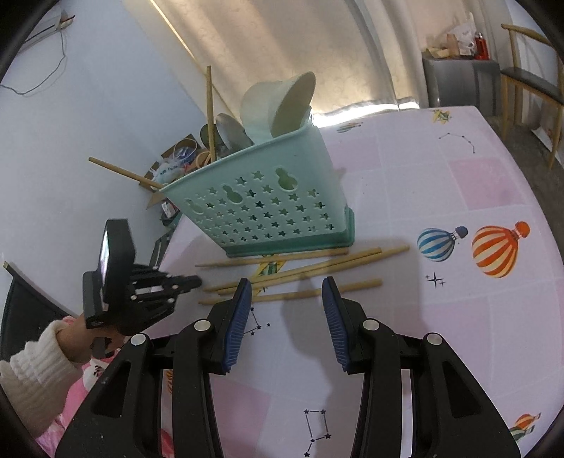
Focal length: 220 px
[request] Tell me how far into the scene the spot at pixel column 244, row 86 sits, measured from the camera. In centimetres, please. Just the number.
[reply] 119.3
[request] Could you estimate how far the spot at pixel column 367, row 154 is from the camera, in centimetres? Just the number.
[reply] 31.4
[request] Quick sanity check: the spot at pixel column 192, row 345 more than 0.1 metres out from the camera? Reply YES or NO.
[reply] NO.
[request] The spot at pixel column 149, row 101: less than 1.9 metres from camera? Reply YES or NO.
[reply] YES.
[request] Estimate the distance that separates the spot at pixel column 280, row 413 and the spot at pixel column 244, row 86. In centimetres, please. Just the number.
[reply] 156.8
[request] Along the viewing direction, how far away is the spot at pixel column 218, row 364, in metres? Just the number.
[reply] 0.063
